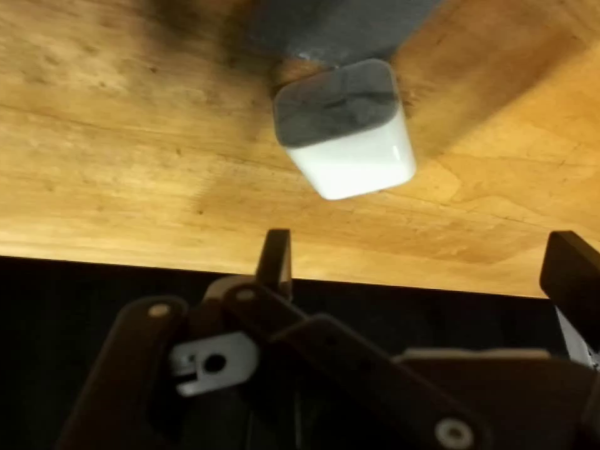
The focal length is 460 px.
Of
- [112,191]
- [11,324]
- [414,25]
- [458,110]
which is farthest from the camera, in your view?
[11,324]

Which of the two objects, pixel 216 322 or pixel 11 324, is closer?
pixel 216 322

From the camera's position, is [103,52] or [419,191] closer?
[103,52]

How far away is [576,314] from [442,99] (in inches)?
3.60

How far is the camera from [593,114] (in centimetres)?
19.0

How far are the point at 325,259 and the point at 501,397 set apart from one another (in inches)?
10.11

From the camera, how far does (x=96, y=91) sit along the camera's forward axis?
0.525 ft

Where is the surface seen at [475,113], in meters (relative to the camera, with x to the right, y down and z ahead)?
(0.072, -0.046, 0.184)

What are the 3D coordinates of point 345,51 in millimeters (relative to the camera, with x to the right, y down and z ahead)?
(15, -56, 148)

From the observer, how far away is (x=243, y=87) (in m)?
0.16

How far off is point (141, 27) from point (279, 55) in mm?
41

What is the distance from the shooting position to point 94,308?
34.4cm

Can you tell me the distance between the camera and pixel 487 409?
0.08 m

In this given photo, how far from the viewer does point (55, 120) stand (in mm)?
173

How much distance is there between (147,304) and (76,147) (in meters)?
0.11

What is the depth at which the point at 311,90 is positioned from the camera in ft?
0.51

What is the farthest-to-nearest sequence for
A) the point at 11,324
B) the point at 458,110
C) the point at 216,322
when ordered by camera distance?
the point at 11,324 > the point at 458,110 > the point at 216,322

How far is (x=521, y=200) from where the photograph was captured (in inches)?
10.50

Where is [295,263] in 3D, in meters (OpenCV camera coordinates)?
(-0.003, 0.028, 0.337)

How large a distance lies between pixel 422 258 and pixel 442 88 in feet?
0.66

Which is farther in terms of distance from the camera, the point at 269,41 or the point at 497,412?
the point at 269,41

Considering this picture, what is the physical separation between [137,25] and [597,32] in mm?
146

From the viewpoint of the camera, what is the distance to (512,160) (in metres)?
0.22
